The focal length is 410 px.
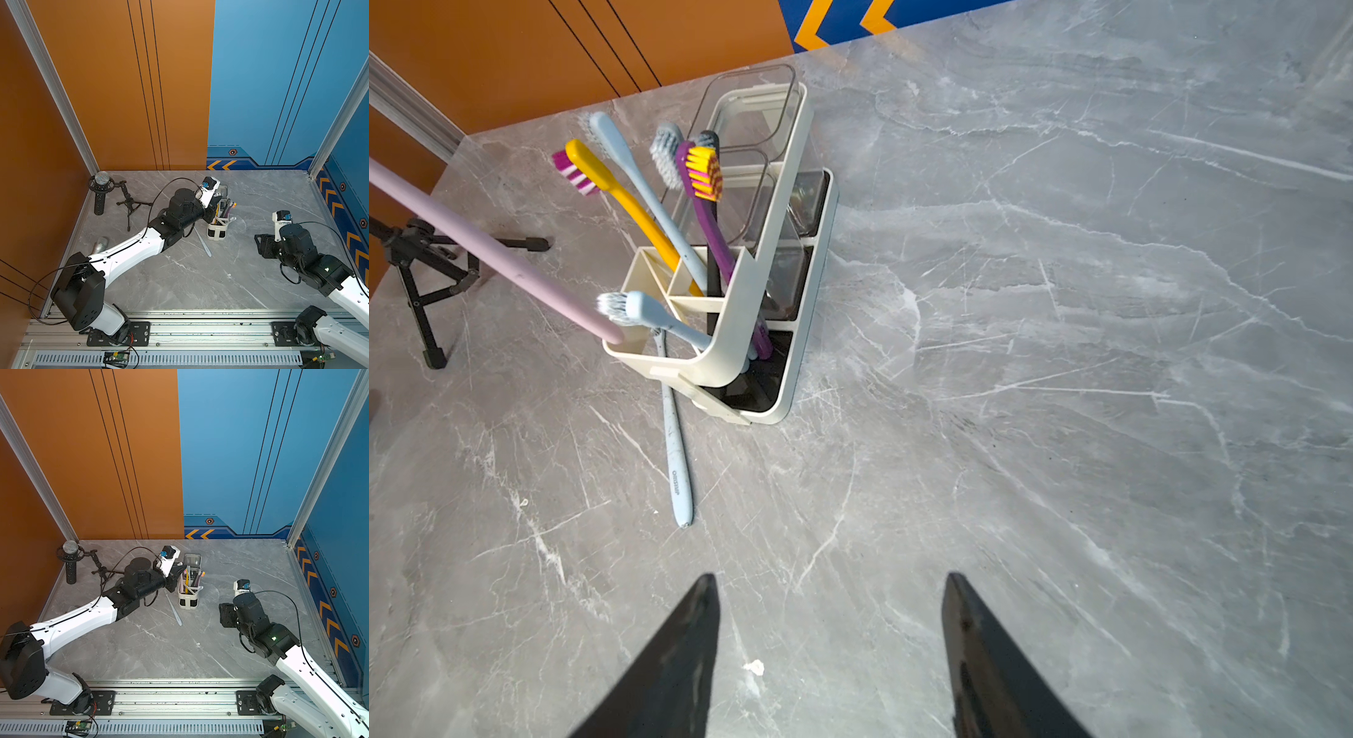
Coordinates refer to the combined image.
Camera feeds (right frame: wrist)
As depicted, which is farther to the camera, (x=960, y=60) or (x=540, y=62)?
(x=540, y=62)

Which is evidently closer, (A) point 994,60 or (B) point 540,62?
(A) point 994,60

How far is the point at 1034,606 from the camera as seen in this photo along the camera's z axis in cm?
24.6

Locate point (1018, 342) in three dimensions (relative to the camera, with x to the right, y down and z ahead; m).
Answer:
(0.109, -0.018, 0.304)

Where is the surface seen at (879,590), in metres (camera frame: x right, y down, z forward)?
(0.010, 0.130, 0.264)

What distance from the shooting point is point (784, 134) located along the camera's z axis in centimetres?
29.5

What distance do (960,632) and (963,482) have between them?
19.8cm

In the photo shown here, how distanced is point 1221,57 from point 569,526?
2.104ft

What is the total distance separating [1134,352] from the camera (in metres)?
0.286

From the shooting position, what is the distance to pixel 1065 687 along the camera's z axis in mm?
231

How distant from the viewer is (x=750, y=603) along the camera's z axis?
27.5cm

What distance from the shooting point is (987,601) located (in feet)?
0.824

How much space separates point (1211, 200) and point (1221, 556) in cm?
22.6

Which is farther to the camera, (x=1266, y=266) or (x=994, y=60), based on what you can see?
(x=994, y=60)

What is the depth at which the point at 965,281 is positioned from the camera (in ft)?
1.083

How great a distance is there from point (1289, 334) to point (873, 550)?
0.928 ft

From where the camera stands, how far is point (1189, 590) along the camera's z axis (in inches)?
9.30
